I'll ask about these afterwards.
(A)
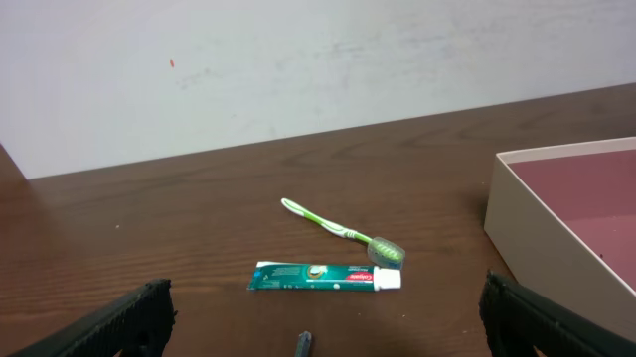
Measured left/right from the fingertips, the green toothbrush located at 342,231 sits 2.4 centimetres right.
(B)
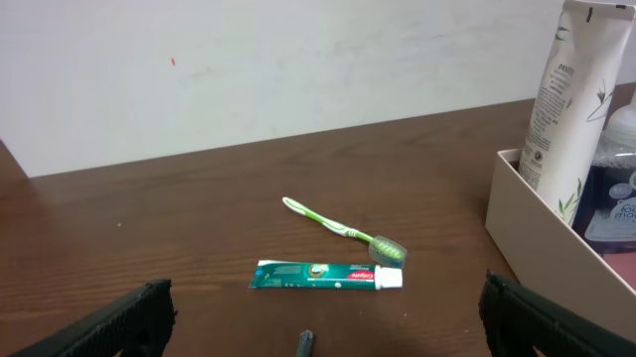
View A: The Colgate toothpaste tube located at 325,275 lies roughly 21.1 centimetres from the fingertips.
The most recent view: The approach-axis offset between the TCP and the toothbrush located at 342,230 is 22.6 centimetres.
